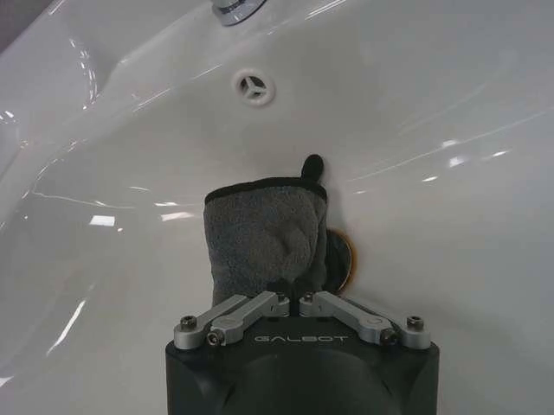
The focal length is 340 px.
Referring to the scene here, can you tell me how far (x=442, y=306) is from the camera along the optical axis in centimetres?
19.5

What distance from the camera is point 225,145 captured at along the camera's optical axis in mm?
271

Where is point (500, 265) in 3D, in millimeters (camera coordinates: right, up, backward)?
(127, -31, -186)

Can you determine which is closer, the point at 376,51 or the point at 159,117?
the point at 376,51

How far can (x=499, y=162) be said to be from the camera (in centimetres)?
19.7

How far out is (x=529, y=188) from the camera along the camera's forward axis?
7.34 inches

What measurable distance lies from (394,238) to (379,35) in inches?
4.95

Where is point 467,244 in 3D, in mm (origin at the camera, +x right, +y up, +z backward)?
(116, -21, -200)

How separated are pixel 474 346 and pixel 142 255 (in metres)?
0.272

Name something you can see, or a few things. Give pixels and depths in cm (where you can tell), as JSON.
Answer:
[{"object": "drain", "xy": [338, 264], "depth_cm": 23.3}, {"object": "towel", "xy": [264, 233]}]

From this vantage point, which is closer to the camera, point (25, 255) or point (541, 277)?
point (541, 277)

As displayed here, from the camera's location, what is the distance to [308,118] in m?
0.233

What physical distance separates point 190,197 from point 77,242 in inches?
4.83

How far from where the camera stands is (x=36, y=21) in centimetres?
34.3

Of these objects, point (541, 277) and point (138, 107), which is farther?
point (138, 107)

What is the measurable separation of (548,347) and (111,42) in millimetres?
400

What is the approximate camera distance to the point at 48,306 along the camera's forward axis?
0.304m

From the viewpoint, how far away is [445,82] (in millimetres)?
192
